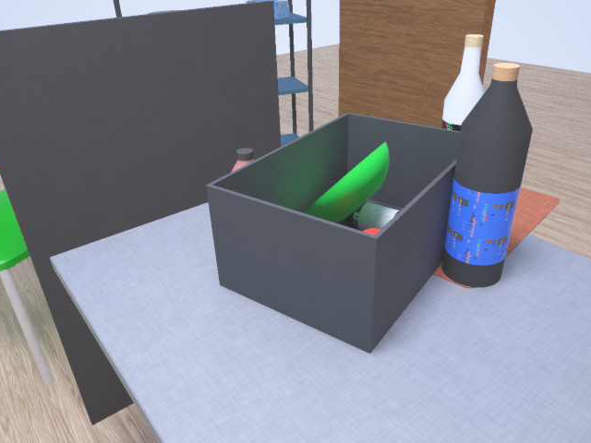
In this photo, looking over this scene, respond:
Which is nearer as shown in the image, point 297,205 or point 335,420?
point 335,420

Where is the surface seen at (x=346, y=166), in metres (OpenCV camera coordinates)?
(0.103, -0.110, 0.970)

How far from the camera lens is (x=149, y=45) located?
106.4 centimetres

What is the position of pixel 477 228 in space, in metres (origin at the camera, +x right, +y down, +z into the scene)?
(0.253, 0.010, 0.673)

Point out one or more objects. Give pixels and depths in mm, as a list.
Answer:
- bowl [353, 187]: 711 mm
- bottle [487, 182]: 638 mm

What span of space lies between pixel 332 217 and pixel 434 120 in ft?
5.94

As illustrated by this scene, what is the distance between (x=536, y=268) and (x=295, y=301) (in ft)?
1.29

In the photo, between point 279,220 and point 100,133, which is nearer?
point 279,220

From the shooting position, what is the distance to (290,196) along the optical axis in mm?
831

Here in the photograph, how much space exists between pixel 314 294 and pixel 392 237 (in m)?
0.13

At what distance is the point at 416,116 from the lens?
2.46m

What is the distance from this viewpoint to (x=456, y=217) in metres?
0.69

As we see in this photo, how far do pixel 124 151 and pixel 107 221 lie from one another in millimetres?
173

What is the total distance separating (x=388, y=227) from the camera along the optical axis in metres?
0.55

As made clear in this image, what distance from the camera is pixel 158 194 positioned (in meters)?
1.21

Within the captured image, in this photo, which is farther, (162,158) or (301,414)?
(162,158)

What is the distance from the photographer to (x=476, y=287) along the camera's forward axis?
719 mm

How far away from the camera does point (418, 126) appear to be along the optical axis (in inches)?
33.33
